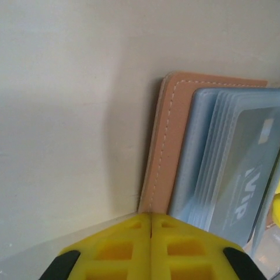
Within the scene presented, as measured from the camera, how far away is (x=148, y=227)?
77 mm

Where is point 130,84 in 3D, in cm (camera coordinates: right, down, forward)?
(-0.3, -1.7, 7.0)

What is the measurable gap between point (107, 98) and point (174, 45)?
0.028 m

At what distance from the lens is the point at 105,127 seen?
71 mm

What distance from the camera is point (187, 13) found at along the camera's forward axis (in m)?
0.072

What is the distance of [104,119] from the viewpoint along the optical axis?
0.070 meters

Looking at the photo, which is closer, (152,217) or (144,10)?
(144,10)

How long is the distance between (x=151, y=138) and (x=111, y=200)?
0.026 m

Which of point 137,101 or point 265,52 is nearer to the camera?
point 137,101

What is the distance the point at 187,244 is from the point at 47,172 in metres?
0.048

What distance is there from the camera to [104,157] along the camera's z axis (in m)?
0.075

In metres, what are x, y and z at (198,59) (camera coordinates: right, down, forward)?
(0.021, -0.029, 0.081)

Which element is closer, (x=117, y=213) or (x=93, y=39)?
(x=93, y=39)

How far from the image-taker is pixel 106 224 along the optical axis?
8.5 centimetres

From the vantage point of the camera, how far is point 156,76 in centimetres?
7.4

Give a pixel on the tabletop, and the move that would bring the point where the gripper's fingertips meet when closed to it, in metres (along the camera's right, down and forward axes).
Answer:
(48, 87), offset (-0.028, -0.048, -0.035)

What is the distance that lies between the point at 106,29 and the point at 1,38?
0.081 ft

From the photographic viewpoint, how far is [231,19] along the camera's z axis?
0.082 m
